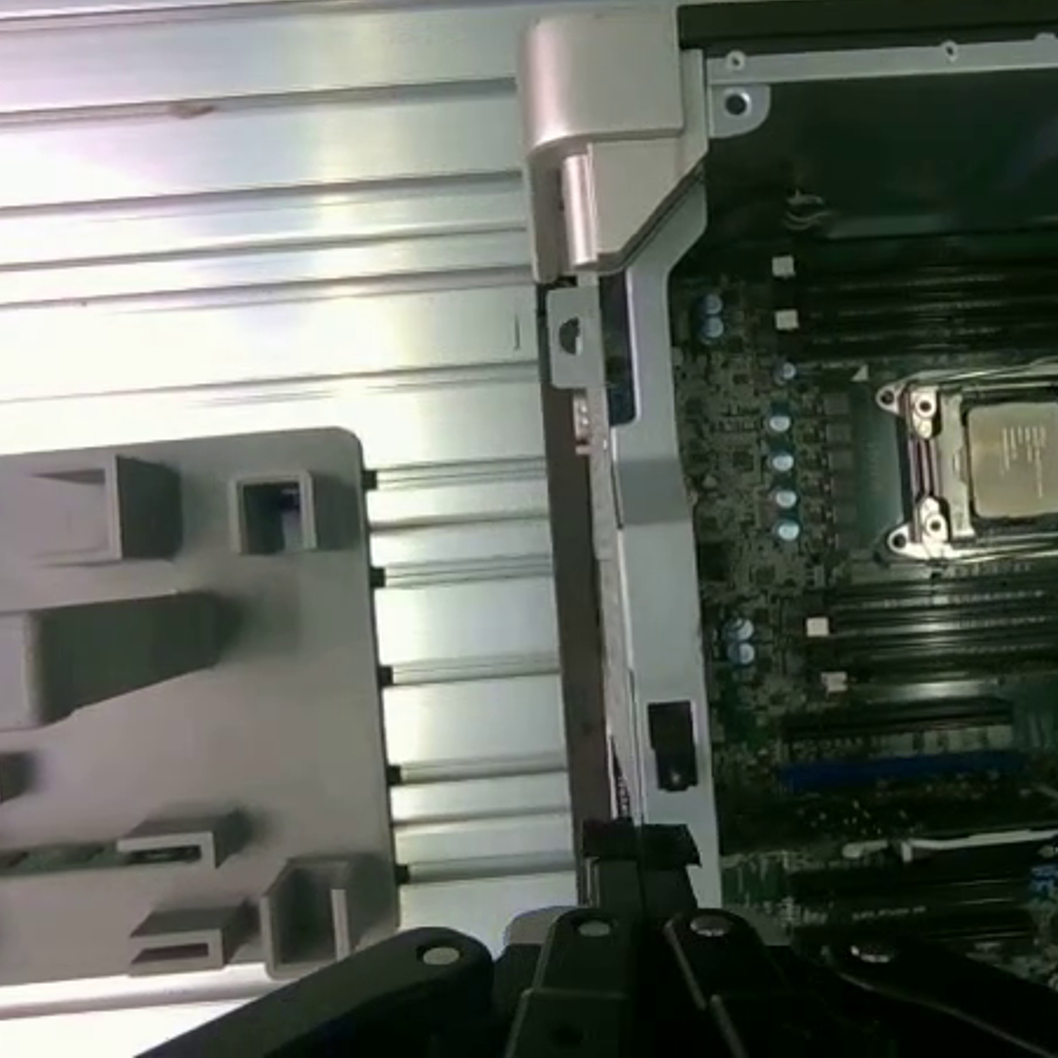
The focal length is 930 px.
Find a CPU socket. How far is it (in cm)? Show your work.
Position in the image: (1014, 448)
Edge pixels: (1004, 369), (1017, 555)
Size in pixels = √((1017 − 1004)² + (555 − 369)²) = 186 px
Real size ≈ 7.3 cm
Distance from the camera = focal length × real size / size in pixels = 930 × 7.3 / 186 = 36.5 cm
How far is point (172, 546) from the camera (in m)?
0.36
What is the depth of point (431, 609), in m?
0.37
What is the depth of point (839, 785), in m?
0.34
